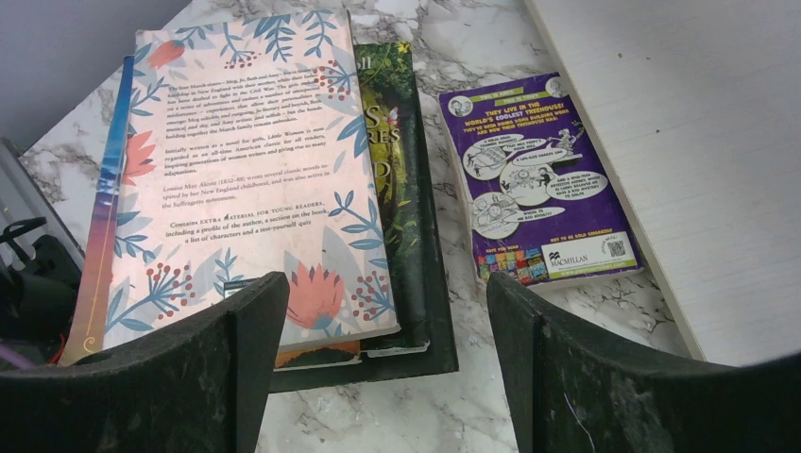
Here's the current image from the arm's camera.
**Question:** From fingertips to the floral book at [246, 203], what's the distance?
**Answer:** 9.6cm

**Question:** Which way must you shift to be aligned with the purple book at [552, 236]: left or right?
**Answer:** Right

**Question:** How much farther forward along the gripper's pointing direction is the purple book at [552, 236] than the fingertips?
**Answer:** 12.5cm

